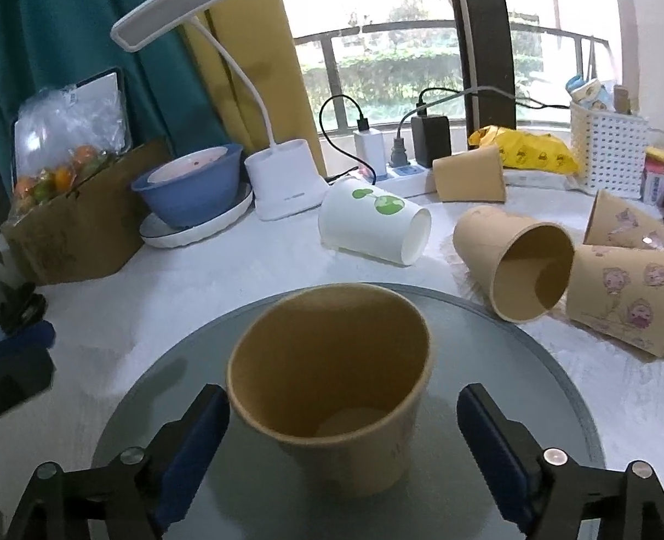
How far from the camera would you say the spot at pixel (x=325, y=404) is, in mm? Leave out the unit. 166
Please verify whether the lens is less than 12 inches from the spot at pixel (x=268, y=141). No
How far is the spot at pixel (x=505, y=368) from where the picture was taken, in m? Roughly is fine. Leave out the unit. 0.18
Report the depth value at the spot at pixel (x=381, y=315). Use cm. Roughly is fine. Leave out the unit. 14
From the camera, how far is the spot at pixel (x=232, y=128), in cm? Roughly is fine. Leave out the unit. 45
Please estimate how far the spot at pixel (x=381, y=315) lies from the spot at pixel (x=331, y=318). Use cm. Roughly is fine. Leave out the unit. 2
